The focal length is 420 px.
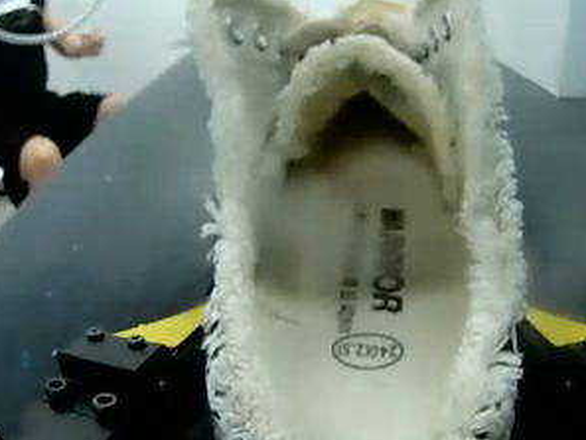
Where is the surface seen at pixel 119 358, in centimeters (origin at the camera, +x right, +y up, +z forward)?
(-3.6, -2.8, 7.6)

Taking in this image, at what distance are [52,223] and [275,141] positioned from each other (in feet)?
0.51

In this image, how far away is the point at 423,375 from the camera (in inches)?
3.22

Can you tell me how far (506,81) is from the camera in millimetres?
329

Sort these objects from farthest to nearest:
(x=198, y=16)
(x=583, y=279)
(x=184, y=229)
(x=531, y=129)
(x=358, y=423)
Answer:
(x=531, y=129) > (x=184, y=229) > (x=583, y=279) > (x=198, y=16) > (x=358, y=423)

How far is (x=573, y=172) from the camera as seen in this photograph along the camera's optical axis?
18.9 cm

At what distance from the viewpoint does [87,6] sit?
137.5cm

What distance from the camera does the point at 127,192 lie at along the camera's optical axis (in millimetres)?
224

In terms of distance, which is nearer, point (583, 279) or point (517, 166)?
point (583, 279)

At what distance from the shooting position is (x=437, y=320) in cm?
9.3

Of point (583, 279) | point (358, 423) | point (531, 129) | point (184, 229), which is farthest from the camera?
point (531, 129)

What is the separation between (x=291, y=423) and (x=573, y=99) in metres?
0.34

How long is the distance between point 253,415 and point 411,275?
55 millimetres

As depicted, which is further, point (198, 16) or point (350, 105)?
point (350, 105)

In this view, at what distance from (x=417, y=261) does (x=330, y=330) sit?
3.1cm

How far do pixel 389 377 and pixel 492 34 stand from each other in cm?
43.6

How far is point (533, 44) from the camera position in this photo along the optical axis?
0.31 meters

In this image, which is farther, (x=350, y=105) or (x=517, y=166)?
(x=517, y=166)

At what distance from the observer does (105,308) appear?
149mm

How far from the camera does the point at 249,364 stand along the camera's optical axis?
0.08m

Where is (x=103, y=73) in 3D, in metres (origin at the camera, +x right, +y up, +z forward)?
(-0.812, 0.568, 1.548)

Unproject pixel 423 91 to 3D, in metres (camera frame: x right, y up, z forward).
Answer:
(0.035, 0.035, 0.108)

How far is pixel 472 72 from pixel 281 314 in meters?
0.07
